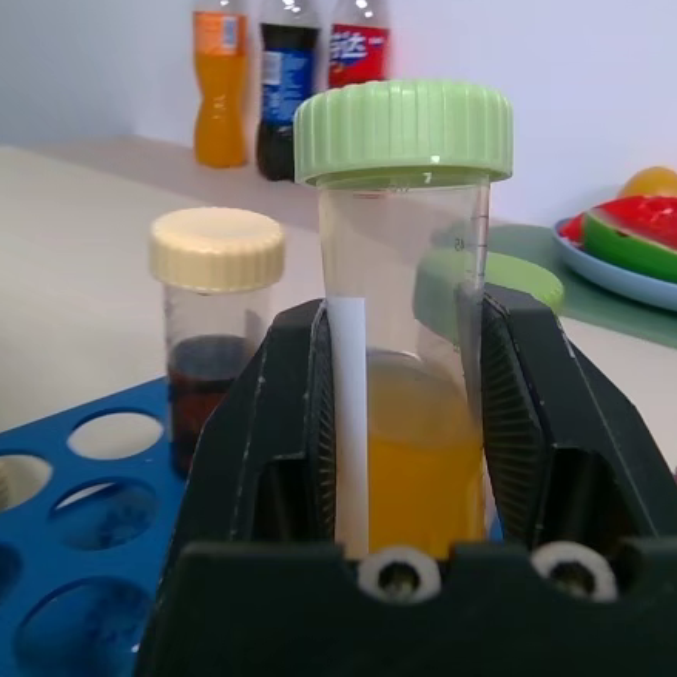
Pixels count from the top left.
| width of the cream cap at (207, 249) in scene | 1.2in. |
| viewer distance to the cream cap at (207, 249) | 5.4in. |
